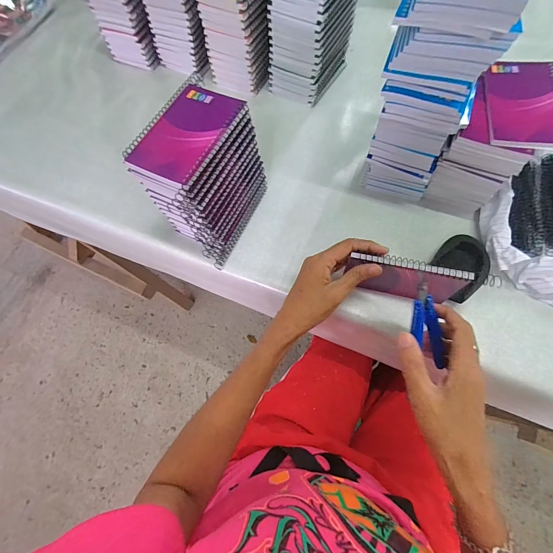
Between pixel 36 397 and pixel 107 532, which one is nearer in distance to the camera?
pixel 107 532

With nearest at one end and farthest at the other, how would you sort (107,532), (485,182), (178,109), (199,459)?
(107,532) → (199,459) → (178,109) → (485,182)

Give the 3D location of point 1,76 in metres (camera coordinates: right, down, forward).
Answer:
(-0.528, -0.384, 0.602)

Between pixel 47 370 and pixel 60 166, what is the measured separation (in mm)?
914

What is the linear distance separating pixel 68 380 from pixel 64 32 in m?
1.036

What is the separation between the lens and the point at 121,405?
108.6 centimetres

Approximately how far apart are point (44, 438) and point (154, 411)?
0.356 m

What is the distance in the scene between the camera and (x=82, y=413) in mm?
1072

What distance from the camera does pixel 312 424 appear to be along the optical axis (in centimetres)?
50.2

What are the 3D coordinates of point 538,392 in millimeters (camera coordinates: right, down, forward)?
(305, 135, 365)

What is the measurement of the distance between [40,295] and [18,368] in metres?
0.277

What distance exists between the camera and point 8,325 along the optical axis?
118.6 centimetres

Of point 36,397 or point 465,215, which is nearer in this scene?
point 465,215

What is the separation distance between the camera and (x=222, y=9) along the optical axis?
0.455m

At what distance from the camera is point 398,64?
0.305 meters

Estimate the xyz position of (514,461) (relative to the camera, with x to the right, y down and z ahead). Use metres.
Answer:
(0.744, 0.580, 0.982)

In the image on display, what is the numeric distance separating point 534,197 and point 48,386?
1.426 metres

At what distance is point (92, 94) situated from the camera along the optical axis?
1.973 feet

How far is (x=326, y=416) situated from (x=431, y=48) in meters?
0.499

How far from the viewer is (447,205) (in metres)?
0.455

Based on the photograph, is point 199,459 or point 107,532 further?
point 199,459

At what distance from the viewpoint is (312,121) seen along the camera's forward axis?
1.755 ft

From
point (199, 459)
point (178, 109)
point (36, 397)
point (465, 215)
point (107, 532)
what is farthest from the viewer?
point (36, 397)
